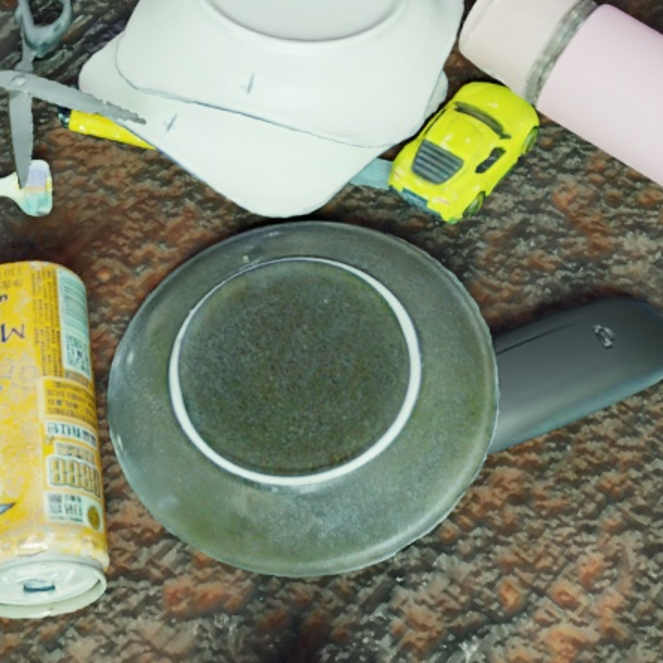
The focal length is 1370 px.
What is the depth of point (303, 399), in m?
0.605
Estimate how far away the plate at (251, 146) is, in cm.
72.8
